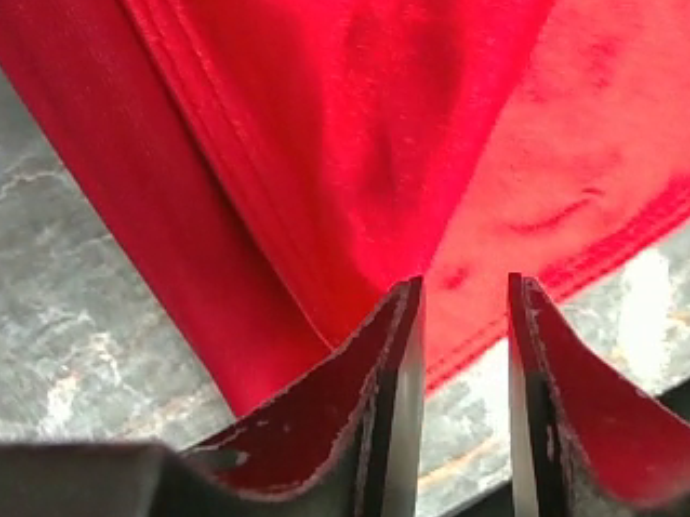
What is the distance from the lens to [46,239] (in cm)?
14.5

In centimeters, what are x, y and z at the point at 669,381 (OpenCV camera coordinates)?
(10.1, 3.9, 25.6)

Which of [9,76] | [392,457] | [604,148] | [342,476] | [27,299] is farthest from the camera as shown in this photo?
[604,148]

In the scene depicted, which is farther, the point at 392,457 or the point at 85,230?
the point at 85,230

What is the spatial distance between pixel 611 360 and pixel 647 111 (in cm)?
7.9

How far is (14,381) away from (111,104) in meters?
0.054

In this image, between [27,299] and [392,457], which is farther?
[27,299]

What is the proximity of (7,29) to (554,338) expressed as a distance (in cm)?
8.6

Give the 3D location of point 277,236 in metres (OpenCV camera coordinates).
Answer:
(-0.012, -0.004, 0.156)

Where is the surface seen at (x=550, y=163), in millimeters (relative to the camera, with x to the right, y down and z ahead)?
(45, -21, 183)

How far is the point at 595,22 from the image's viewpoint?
6.68 inches

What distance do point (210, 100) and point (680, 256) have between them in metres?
0.146

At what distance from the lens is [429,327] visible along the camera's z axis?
0.607 feet

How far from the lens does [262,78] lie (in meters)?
0.142

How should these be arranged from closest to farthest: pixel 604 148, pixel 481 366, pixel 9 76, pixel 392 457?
pixel 392 457
pixel 9 76
pixel 604 148
pixel 481 366

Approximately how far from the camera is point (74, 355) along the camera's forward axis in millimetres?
158

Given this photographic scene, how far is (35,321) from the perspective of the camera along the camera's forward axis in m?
0.151

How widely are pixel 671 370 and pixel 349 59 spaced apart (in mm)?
161

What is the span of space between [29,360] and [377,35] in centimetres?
8.1

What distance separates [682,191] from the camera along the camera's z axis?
205 mm

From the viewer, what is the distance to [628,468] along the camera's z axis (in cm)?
7.0

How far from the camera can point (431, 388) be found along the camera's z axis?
19.6 centimetres

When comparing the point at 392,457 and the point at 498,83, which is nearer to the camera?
the point at 392,457
